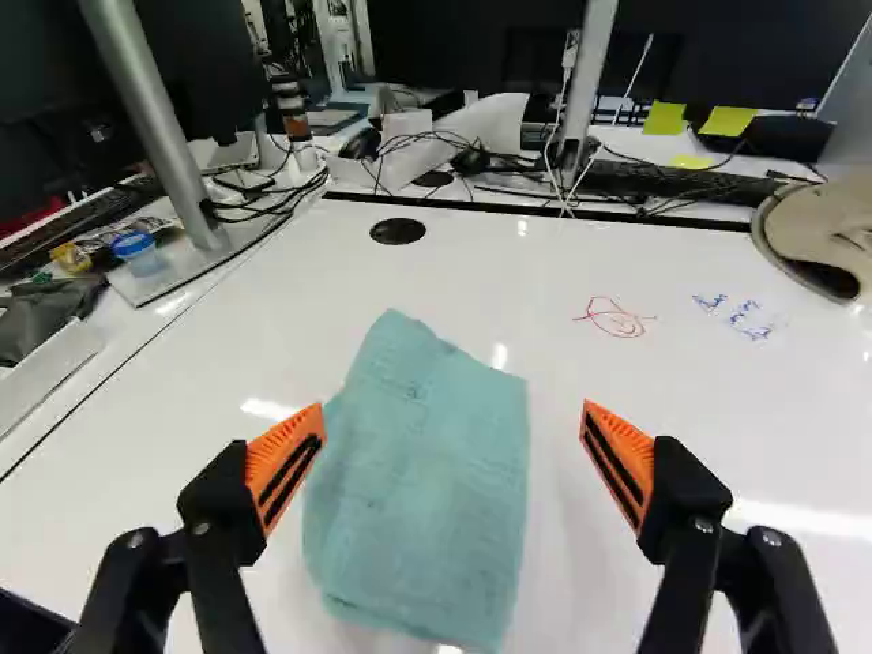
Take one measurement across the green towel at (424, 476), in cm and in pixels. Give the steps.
Real span ≈ 18.9 cm
Opposite edges: (391, 627), (454, 346)
Span in pixels = √((454 - 391)² + (627 - 346)²) = 288 px
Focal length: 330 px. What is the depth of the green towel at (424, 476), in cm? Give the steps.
Depth = focal length · real span / span in pixels = 330 · 18.9 / 288 = 21.7 cm
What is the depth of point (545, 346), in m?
0.333
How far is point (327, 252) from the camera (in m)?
0.460
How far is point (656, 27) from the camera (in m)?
0.474
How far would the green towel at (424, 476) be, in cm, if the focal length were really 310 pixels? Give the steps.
Depth = focal length · real span / span in pixels = 310 · 18.9 / 288 = 20.3 cm
